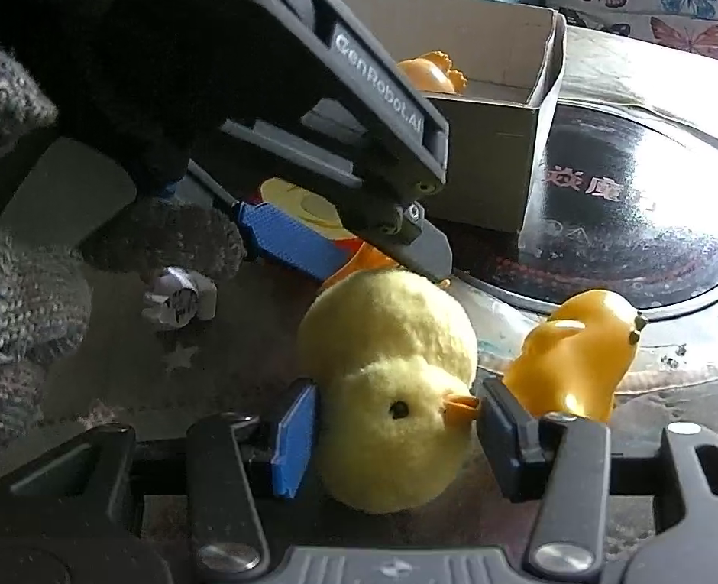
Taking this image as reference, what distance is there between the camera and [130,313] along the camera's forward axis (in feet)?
0.81

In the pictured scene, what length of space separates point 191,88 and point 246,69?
0.043ft

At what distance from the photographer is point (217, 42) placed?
94 mm

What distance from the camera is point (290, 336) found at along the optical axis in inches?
9.15

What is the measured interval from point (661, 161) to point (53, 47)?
1.168 ft

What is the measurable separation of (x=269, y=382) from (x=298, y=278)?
60 mm

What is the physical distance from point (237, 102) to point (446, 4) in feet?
1.08

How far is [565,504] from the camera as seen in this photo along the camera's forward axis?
68 mm

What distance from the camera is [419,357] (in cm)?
13.6

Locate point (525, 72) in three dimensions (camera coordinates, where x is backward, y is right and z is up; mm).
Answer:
(-386, 123, 163)

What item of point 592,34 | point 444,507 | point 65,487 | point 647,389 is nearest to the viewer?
point 65,487

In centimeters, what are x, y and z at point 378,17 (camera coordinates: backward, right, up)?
(-40.1, 1.3, 21.1)

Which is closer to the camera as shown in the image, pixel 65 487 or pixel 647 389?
pixel 65 487

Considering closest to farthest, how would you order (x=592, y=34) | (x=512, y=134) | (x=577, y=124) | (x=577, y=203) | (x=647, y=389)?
(x=647, y=389), (x=512, y=134), (x=577, y=203), (x=577, y=124), (x=592, y=34)

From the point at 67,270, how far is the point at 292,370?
0.405ft

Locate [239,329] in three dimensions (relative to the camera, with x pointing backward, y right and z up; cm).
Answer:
(-23.7, -5.1, -1.6)

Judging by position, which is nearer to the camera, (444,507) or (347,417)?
(347,417)

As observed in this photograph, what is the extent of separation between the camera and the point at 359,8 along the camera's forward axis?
40.0 centimetres

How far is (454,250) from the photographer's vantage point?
27.1 centimetres

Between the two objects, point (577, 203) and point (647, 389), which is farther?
point (577, 203)

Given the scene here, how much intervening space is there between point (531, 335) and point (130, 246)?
12.7cm

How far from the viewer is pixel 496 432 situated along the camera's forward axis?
0.359ft

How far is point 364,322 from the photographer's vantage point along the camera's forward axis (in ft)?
0.46
